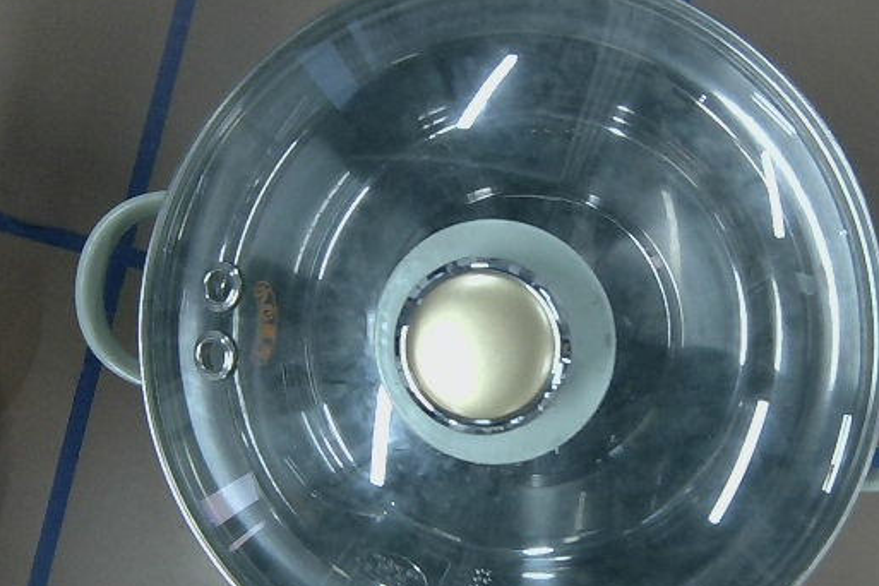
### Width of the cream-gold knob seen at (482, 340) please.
The width across the cream-gold knob seen at (482, 340) works out to 1.5 inches.

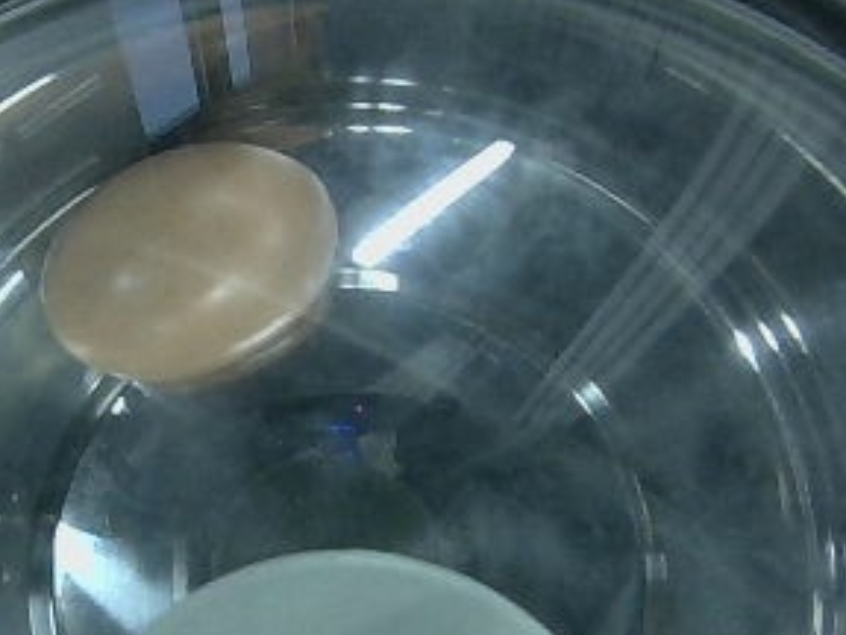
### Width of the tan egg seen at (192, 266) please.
The width across the tan egg seen at (192, 266) works out to 1.9 inches.

